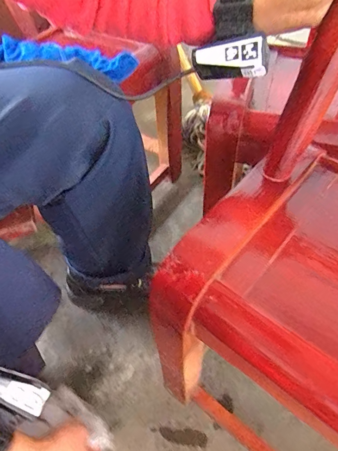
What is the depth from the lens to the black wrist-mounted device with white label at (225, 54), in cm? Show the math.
Edge pixels: (192, 67), (269, 52)
True size parallel to the image plane: about 7.4 cm
Size in the image = sqrt((269 - 192)^2 + (67 - 52)^2) = 78 px
Focal length: about 330 px
Distance from the camera = focal length * true size / size in the image = 330 * 7.4 / 78 = 31.3 cm
